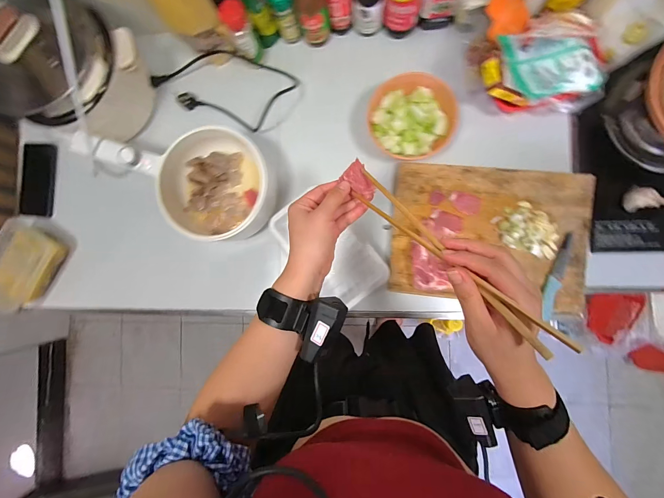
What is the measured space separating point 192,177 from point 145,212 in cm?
19.2

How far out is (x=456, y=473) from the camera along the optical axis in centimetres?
25.6

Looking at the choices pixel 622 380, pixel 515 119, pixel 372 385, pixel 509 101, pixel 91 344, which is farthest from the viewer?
pixel 91 344

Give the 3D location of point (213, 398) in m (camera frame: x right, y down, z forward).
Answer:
(-0.125, 0.158, 0.323)

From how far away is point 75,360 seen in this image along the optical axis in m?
1.41

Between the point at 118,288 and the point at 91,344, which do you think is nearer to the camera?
the point at 118,288

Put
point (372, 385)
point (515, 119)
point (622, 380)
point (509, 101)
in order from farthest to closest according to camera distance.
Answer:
point (622, 380) > point (515, 119) > point (509, 101) > point (372, 385)

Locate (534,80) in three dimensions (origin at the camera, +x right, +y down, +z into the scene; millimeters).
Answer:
(312, -260, 473)

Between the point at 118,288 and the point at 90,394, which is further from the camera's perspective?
the point at 90,394

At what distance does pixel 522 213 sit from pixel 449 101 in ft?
0.74

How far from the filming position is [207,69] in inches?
24.32

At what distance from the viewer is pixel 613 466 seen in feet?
3.88

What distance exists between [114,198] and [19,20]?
0.31 meters

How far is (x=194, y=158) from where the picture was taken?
1.903ft

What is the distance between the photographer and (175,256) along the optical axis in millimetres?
698

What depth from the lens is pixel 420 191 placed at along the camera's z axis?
21.94 inches

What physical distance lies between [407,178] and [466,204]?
4.43 inches

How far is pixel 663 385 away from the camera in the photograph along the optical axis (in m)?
1.20

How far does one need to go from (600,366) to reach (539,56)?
1.28 m

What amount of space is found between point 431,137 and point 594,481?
48.1cm

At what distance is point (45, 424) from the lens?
139.6cm

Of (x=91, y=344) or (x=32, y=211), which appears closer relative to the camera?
(x=32, y=211)

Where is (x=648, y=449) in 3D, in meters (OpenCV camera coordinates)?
(1.208, 0.765, 1.185)
